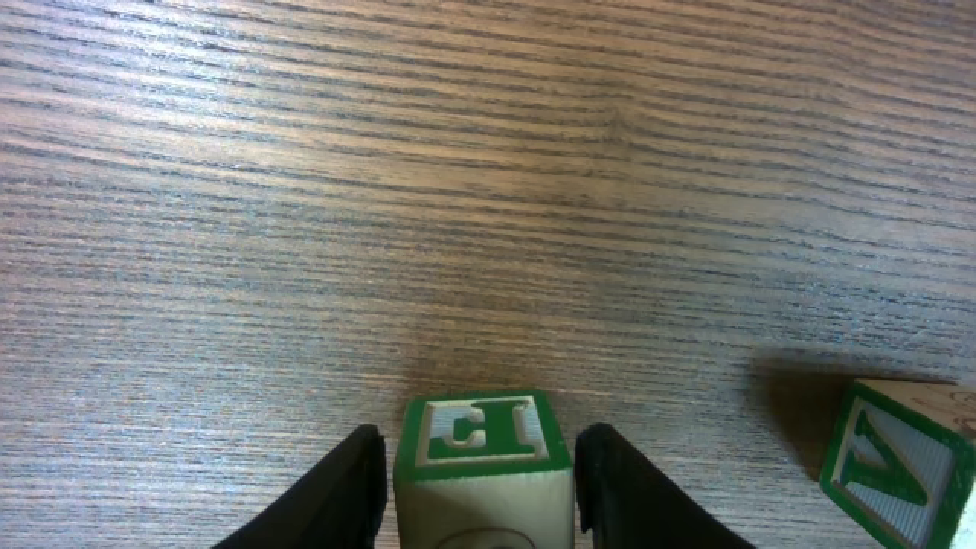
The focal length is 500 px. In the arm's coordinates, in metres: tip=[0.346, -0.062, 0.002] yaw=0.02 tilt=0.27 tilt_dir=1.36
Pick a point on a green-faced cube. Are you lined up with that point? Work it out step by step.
Green-faced cube: at (482, 471)
Going straight down, the gripper lands at: (485, 451)
Error right in the image ≈ -0.001 m
Error up in the image ≈ 0.006 m, after correcting for the viewing angle (in raw pixels, the point is below the landing spot)
Image right, in the arm's axes = (cos(yaw), sin(yaw)) = (cos(0.02), sin(0.02)) = (1.000, 0.020)
Image up, in the arm's axes = (-sin(yaw), cos(yaw)) = (-0.020, 1.000)
Move = error right · image right + error up · image up = -0.001 · (1.000, 0.020) + 0.006 · (-0.020, 1.000) = (-0.001, 0.006) m
Target = tip + move = (0.346, -0.062) + (-0.001, 0.006) = (0.345, -0.056) m
Distance to move = √((-0.001)² + 0.006²) = 0.006 m
Lined up (within 0.02 m)? 0.006 < 0.02, so yes
